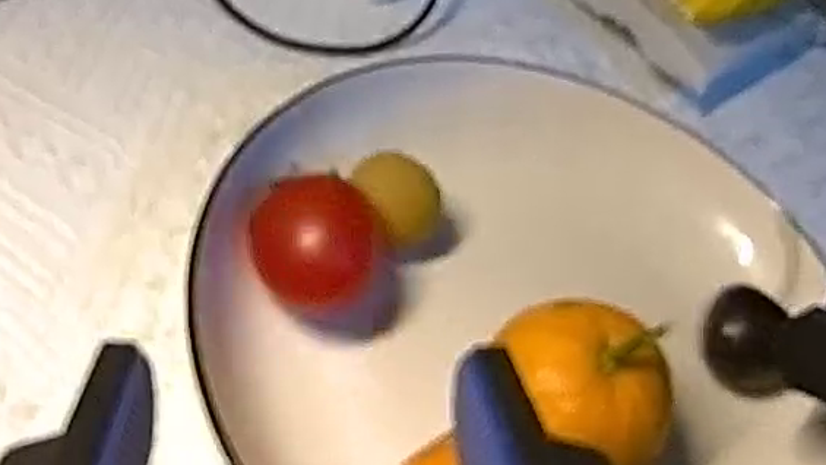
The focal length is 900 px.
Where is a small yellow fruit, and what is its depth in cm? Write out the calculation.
Location: (395, 184)
Opposite edges: (375, 154), (429, 237)
Size in the image = sqrt((429 - 375)^2 + (237 - 154)^2) = 99 px
True size ≈ 2.5 cm
Distance from the camera = focal length * true size / size in the image = 900 * 2.5 / 99 = 22.7 cm
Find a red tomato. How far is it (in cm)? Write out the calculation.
Location: (315, 237)
Opposite edges: (283, 178), (345, 302)
Size in the image = sqrt((345 - 283)^2 + (302 - 178)^2) = 139 px
True size ≈ 3.1 cm
Distance from the camera = focal length * true size / size in the image = 900 * 3.1 / 139 = 20.1 cm
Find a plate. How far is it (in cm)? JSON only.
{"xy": [575, 190], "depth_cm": 24.8}
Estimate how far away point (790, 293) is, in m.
0.219
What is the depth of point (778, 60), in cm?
33.5
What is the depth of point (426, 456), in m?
0.145
